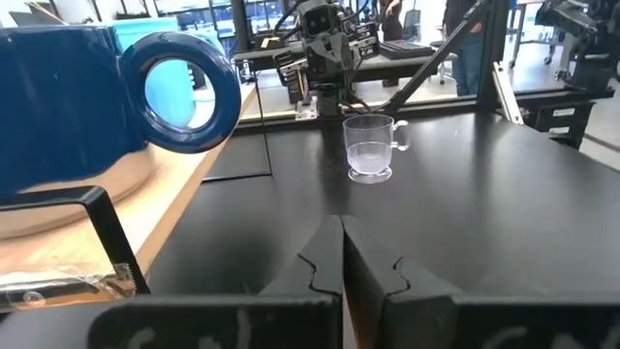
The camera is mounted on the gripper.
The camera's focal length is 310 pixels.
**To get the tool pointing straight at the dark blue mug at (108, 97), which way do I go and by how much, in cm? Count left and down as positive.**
11.0, -4.0

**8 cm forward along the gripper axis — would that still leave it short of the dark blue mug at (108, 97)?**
No

